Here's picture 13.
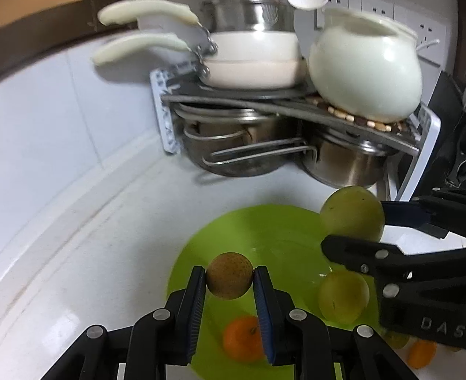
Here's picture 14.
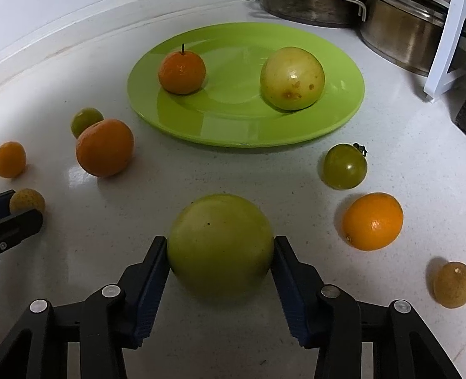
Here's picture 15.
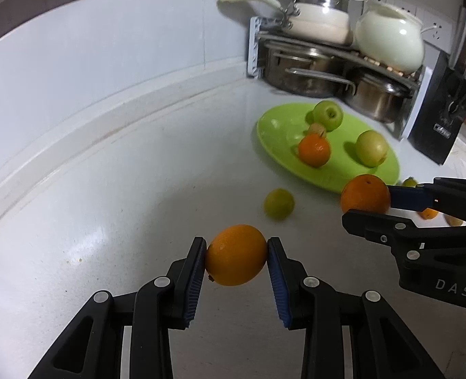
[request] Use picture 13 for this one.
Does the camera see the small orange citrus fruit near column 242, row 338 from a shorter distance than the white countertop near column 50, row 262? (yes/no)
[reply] yes
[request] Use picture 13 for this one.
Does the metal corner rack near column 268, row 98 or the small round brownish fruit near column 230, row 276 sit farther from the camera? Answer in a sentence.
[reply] Ranking the metal corner rack near column 268, row 98 and the small round brownish fruit near column 230, row 276 by depth, the farther comes out as the metal corner rack.
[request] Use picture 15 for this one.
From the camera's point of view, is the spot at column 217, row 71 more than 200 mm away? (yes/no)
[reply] yes
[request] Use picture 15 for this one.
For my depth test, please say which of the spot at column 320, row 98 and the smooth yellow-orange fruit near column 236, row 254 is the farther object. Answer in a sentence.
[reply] Of the spot at column 320, row 98 and the smooth yellow-orange fruit near column 236, row 254, the one farther from the camera is the spot at column 320, row 98.
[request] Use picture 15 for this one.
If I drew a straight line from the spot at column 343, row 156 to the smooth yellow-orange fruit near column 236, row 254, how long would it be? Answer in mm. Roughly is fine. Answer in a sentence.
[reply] Measured point to point, the spot at column 343, row 156 and the smooth yellow-orange fruit near column 236, row 254 are 236 mm apart.
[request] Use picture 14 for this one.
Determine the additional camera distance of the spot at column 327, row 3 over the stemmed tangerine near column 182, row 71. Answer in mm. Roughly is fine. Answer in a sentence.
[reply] The camera's distance to the spot at column 327, row 3 is greater than its distance to the stemmed tangerine near column 182, row 71 by 93 mm.
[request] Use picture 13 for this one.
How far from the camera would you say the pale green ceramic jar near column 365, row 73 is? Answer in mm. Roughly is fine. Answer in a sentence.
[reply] The pale green ceramic jar near column 365, row 73 appears at a camera distance of 180 mm.
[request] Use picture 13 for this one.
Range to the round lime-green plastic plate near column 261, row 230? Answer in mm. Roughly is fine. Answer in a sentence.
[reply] Judging by eye, the round lime-green plastic plate near column 261, row 230 is 258 mm from the camera.
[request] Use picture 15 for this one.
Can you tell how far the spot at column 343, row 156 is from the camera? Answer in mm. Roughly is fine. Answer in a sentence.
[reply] Measured from the camera, the spot at column 343, row 156 is 262 mm away.
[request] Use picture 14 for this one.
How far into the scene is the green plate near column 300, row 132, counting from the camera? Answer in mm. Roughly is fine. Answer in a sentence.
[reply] Looking through the camera, the green plate near column 300, row 132 is about 158 mm away.
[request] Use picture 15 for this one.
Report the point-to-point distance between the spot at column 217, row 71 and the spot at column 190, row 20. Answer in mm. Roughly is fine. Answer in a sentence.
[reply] Between the spot at column 217, row 71 and the spot at column 190, row 20, the distance is 134 mm.
